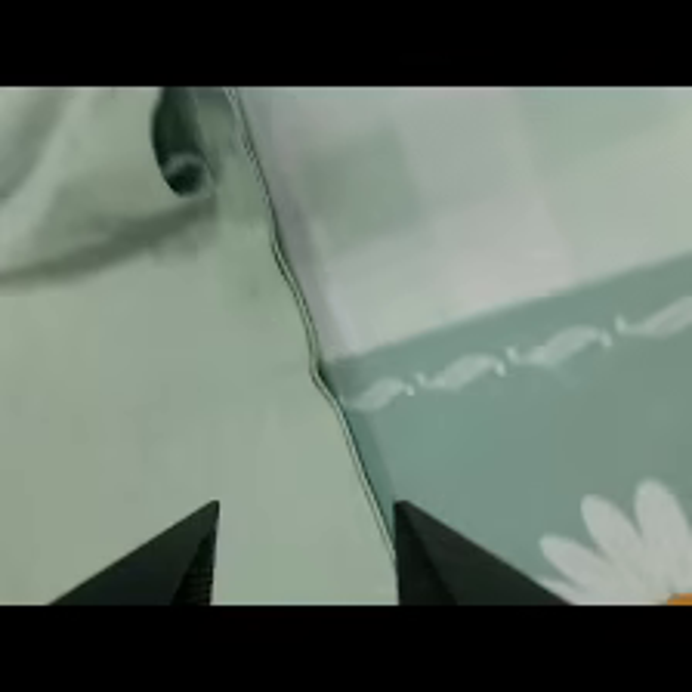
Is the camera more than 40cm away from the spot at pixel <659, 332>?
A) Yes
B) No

B

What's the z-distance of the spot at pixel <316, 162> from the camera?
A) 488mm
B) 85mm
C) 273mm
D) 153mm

C

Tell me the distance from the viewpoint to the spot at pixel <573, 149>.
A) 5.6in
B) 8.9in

B

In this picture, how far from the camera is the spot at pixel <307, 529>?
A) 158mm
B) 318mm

B

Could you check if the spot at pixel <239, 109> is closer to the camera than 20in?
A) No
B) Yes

B

